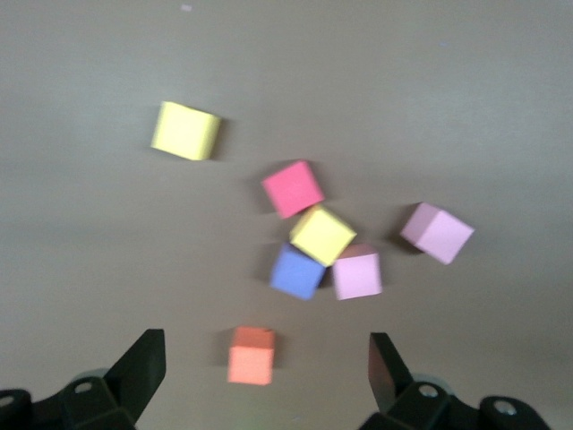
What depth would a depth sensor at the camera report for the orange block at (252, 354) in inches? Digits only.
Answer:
20.9
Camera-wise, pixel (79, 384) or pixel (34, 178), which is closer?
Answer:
pixel (79, 384)
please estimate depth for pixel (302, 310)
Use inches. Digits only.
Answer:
22.8
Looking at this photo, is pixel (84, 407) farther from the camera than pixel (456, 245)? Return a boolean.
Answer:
False
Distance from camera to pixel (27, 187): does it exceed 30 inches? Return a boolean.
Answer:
False
